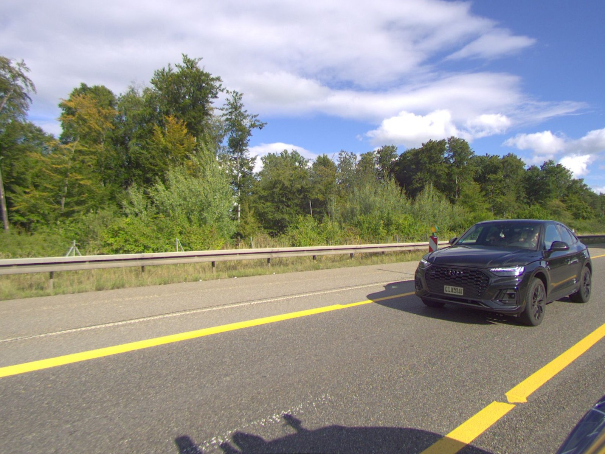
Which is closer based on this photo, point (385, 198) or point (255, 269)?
point (255, 269)

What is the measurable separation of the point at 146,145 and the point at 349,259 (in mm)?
49283

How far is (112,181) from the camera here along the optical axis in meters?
57.6

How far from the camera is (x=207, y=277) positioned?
10.2 metres

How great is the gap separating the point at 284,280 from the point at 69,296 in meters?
4.82

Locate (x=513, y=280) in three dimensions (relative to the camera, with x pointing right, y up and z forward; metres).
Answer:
(3.10, -0.75, 5.52)

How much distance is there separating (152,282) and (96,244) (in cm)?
1217

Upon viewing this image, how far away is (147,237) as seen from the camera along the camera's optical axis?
1796cm

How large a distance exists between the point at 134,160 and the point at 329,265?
2482 inches

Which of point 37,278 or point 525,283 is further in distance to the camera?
point 37,278

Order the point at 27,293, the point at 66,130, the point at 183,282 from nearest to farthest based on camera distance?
the point at 27,293 → the point at 183,282 → the point at 66,130

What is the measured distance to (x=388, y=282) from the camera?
9684 mm

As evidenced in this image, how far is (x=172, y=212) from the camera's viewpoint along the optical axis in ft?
81.6

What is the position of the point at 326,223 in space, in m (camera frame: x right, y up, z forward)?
(1.85, 0.23, 29.20)

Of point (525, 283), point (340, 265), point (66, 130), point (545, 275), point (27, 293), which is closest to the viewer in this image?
point (525, 283)

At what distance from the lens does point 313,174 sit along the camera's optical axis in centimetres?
7100

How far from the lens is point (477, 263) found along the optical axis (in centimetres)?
593

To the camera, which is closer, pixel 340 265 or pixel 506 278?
pixel 506 278

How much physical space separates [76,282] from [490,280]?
343 inches

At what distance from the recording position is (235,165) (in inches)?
2536

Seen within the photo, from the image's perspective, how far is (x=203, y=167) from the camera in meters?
30.2

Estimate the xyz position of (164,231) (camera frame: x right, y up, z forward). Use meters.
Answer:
(-7.27, -0.24, 19.73)

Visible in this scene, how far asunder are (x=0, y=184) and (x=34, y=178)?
9559 mm
